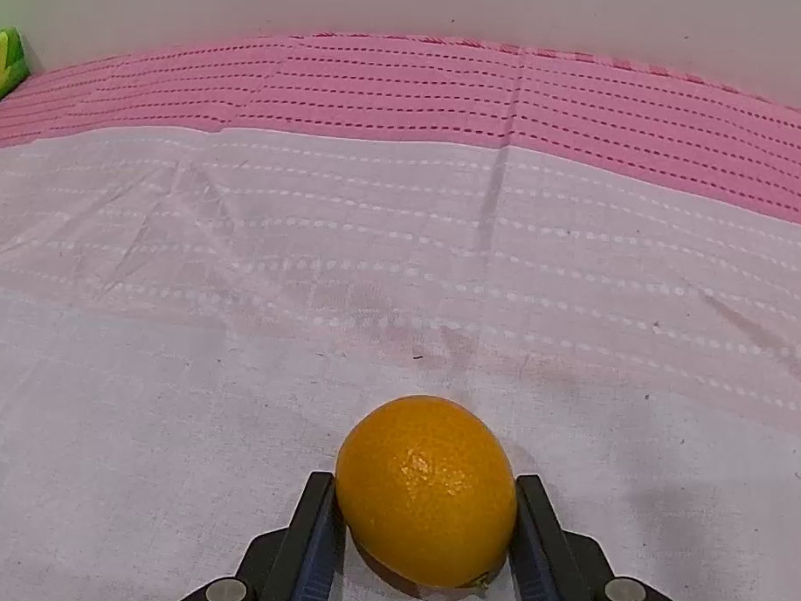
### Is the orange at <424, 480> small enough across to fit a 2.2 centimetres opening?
no

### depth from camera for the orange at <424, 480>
Roughly 9.8 centimetres from the viewpoint.

